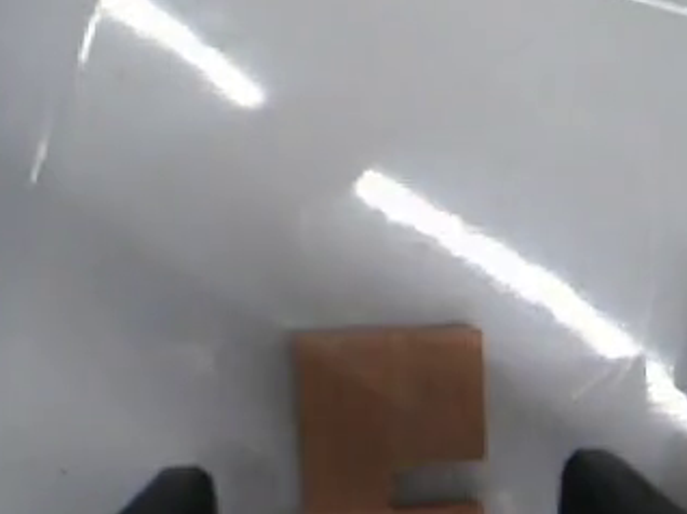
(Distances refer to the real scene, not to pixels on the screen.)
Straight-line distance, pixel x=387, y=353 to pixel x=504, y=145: 0.032 metres.
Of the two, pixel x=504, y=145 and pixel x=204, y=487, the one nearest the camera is pixel x=204, y=487.
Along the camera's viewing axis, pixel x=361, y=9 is 0.142 metres out.
